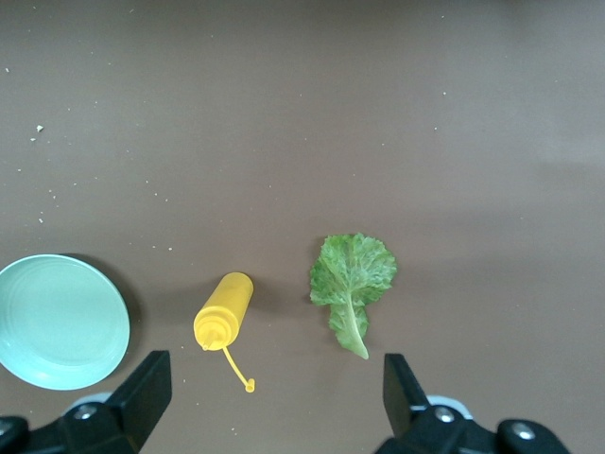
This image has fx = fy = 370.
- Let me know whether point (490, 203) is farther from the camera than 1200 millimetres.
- no
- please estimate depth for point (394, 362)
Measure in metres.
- approx. 0.138 metres
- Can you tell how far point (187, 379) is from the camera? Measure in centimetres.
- approx. 54.3 centimetres
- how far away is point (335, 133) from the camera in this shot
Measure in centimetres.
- approx. 48.4 centimetres
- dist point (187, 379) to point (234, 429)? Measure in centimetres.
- approx. 10.9 centimetres
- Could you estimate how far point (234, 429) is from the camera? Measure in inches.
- approx. 22.0 inches
